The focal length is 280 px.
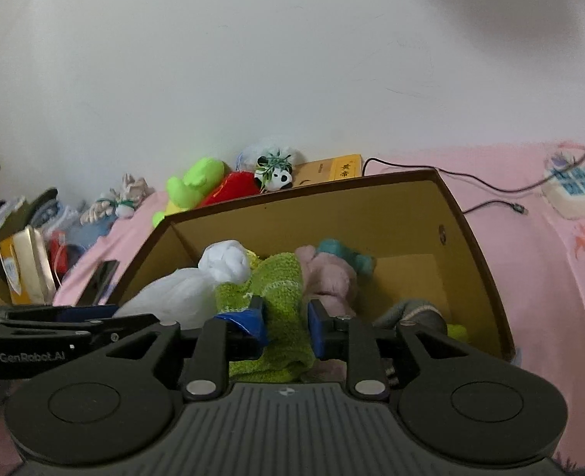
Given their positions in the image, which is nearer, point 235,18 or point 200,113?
point 235,18

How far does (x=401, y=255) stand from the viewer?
1.074 feet

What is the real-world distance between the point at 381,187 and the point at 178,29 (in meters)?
0.506

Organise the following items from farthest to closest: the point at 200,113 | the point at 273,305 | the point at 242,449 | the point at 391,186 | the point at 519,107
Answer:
the point at 200,113
the point at 519,107
the point at 391,186
the point at 273,305
the point at 242,449

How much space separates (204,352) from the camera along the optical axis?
0.070 m

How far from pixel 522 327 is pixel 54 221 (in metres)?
1.018

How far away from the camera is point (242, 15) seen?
0.398 meters

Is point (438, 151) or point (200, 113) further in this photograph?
point (200, 113)

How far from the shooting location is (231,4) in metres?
0.386

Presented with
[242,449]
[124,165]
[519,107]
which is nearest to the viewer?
[242,449]

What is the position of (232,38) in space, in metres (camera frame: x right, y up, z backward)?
(-0.110, 0.371, -0.432)

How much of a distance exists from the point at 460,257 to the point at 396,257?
0.121 metres

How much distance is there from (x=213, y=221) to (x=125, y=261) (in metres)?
0.311

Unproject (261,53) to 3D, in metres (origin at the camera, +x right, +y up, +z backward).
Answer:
(-0.055, 0.336, -0.445)

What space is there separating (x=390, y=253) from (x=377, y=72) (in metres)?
0.322

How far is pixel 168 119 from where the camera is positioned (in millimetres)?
573

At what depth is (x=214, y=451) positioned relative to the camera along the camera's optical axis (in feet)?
0.125

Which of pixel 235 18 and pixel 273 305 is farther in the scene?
pixel 235 18

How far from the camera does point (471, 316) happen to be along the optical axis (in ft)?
0.586

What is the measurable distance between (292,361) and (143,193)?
743 millimetres

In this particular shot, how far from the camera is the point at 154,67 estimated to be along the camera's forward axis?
1.608 feet

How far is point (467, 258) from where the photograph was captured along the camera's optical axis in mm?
189

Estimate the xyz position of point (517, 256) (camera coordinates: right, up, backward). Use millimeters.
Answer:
(268, -23, -264)
